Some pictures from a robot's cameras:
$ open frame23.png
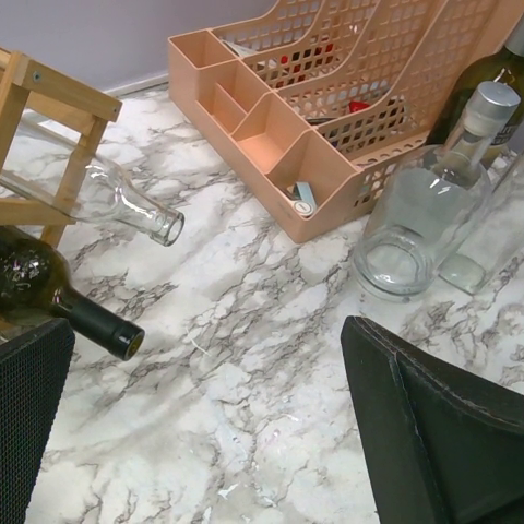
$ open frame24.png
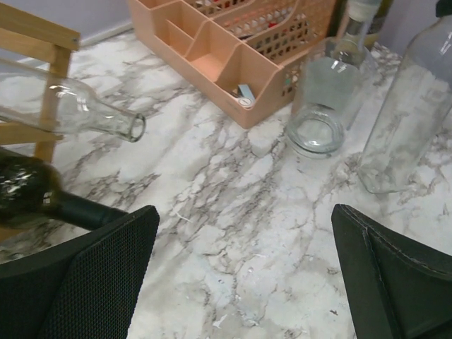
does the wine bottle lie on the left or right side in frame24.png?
left
